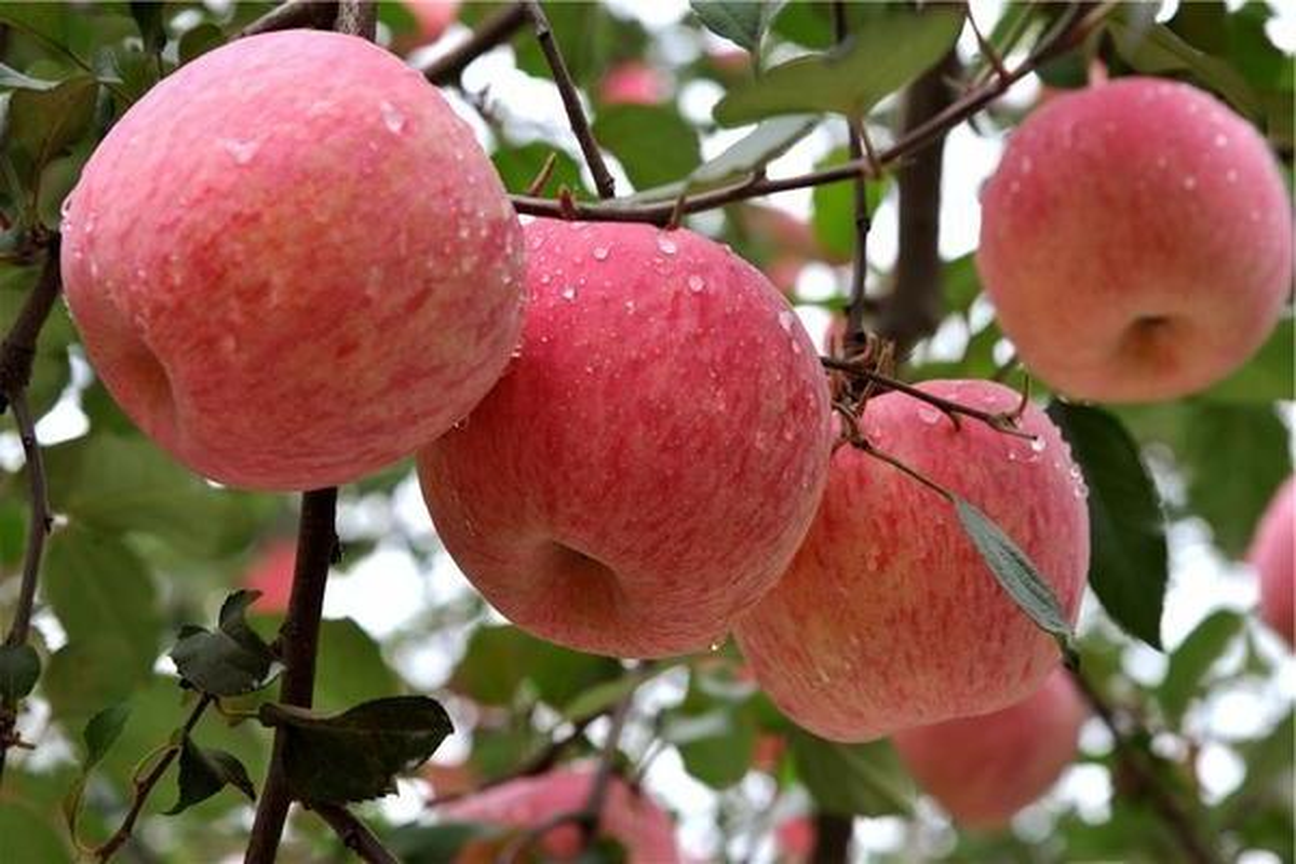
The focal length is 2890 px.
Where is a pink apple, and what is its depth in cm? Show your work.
Pixel: (292, 264)
Edges: (106, 139), (487, 389)
Size in pixels = sqrt((487 - 106)^2 + (389 - 139)^2) = 456 px
Real size: about 8.1 cm
Depth = focal length * real size / size in pixels = 2890 * 8.1 / 456 = 51.3 cm
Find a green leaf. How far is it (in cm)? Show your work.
Pixel: (1119, 519)
Edges: (1089, 409), (1154, 646)
Size in pixels = sqrt((1154 - 1089)^2 + (646 - 409)^2) = 246 px
Real size: about 6.0 cm
Depth = focal length * real size / size in pixels = 2890 * 6.0 / 246 = 70.5 cm
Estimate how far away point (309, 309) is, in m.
0.509
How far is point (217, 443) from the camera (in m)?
0.524
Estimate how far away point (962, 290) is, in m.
0.884
